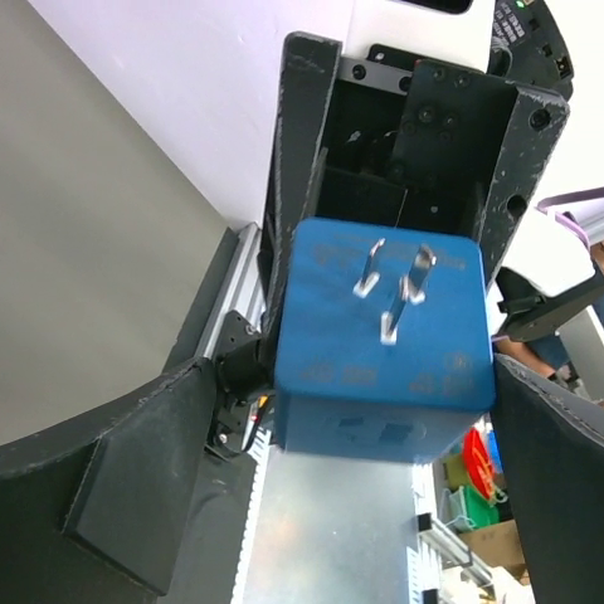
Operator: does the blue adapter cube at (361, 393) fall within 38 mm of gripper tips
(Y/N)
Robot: Y
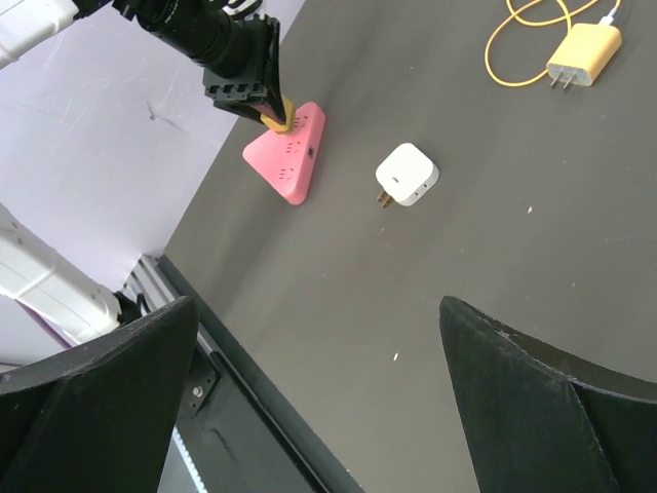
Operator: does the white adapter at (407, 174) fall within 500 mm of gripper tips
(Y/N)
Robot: Y
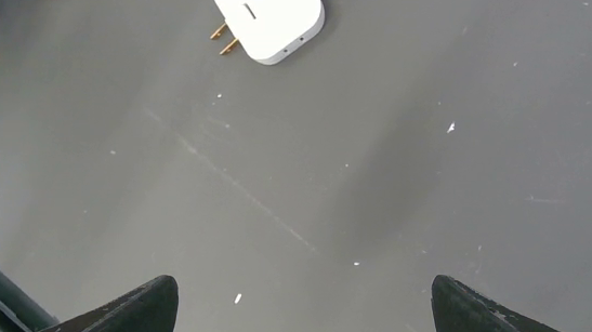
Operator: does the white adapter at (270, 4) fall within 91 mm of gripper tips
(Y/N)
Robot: N
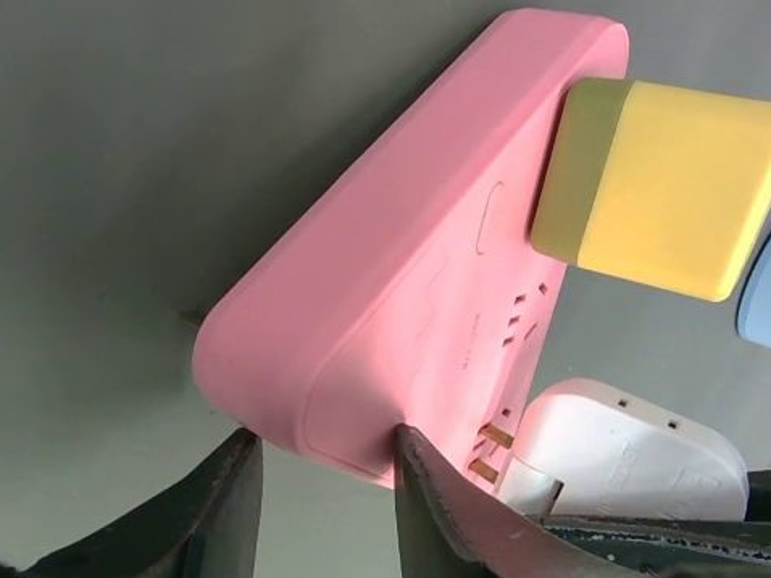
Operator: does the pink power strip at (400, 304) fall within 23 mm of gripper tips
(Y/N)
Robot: N
